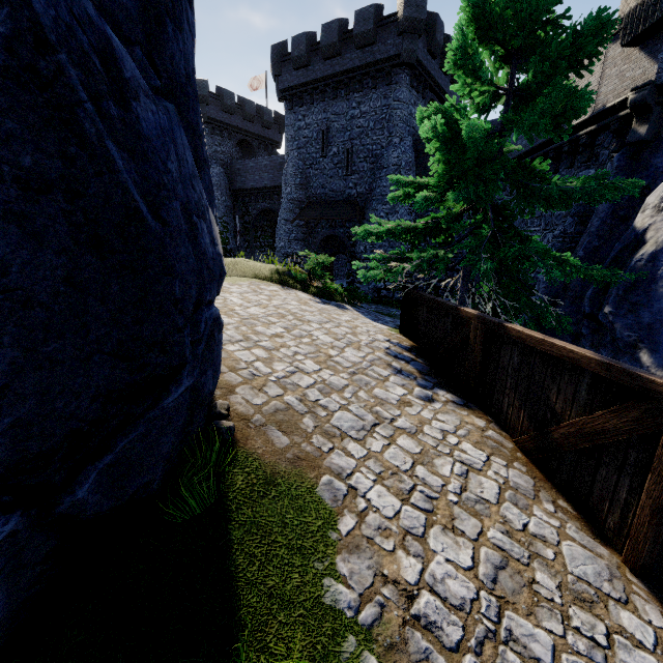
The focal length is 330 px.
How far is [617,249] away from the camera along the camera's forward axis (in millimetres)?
7957

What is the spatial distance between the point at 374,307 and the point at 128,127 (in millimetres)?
18606

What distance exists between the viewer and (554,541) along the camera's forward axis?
340 centimetres

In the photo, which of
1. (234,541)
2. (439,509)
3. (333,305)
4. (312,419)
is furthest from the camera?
(333,305)

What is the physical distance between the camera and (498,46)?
7.24 meters

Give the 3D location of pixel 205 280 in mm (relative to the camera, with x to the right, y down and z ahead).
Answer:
(-921, -375, 2426)

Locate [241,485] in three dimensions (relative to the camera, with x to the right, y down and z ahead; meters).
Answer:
(-0.90, 1.54, 3.31)

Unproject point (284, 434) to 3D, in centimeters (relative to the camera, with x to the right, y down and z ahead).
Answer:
(-58, 126, 405)

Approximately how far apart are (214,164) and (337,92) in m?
15.2

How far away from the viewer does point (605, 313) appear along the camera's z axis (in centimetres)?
769

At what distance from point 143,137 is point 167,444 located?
2.03 m

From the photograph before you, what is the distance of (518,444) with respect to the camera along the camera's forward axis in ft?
15.7

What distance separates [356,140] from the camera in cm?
2250

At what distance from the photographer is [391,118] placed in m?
20.9

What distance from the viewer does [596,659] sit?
2.57 m

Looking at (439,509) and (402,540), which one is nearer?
(402,540)

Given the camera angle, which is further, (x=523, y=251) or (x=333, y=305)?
(x=333, y=305)

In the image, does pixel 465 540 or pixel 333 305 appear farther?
pixel 333 305

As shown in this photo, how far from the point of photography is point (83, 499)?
1.99m

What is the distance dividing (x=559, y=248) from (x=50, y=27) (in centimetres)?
1399

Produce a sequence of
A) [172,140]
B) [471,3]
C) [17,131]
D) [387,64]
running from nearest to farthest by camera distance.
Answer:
1. [17,131]
2. [172,140]
3. [471,3]
4. [387,64]

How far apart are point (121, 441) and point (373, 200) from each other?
2265 centimetres

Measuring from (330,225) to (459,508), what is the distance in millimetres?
22205
